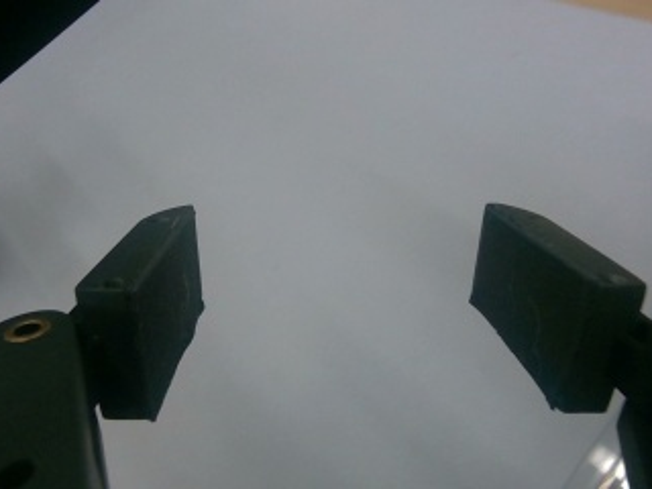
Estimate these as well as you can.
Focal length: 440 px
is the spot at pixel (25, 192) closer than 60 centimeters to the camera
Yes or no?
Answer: Yes.
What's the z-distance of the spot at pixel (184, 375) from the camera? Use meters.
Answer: 0.234 meters.
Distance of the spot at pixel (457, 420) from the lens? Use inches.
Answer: 7.6 inches.
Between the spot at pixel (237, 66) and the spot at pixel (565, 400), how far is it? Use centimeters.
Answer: 34.3 centimeters.
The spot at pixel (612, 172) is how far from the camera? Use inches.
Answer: 9.0 inches.
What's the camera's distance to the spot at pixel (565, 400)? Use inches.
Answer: 3.1 inches.
